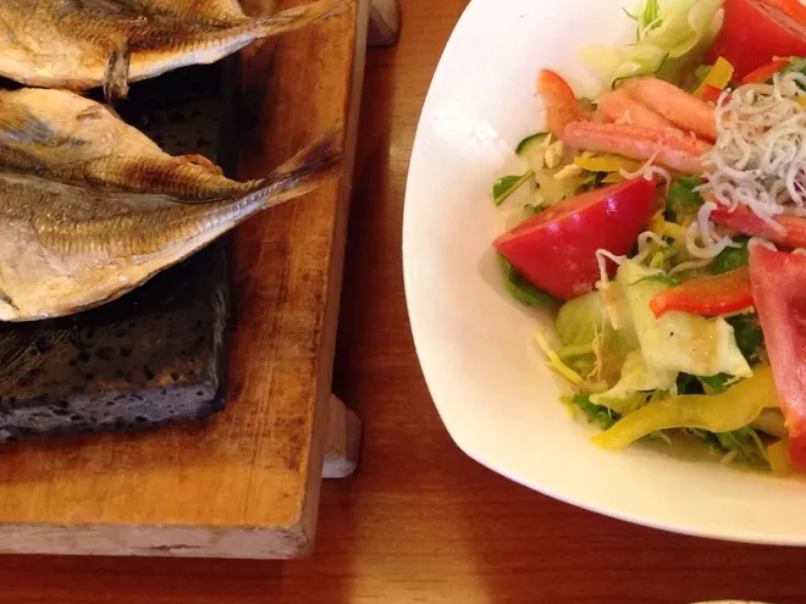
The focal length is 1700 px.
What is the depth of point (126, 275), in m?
0.445
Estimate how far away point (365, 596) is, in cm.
44.8
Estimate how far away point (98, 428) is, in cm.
45.9
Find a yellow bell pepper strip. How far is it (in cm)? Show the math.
Pixel: (696, 411)
Edges: (591, 441), (774, 389)
Span in the image = √((774 − 591)² + (441 − 389)²) = 190 px
Real span ≈ 4.7 cm
Distance from the camera = focal length × real span / span in the image = 1700 × 4.7 / 190 = 42.1 cm
